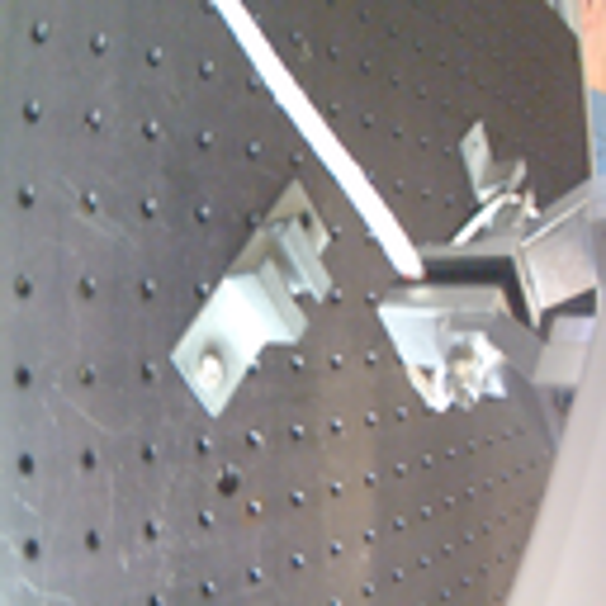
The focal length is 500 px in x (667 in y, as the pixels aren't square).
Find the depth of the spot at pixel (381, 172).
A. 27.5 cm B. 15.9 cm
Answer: A
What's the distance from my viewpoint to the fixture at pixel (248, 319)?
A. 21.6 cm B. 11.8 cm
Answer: A
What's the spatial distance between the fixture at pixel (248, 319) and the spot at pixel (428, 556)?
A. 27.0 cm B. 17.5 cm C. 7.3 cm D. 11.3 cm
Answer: B
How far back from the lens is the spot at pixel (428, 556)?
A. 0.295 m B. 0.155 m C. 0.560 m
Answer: A
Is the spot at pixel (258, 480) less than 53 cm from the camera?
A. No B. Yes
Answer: B
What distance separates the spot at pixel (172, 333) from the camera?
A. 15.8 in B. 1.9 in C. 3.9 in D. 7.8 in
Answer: D
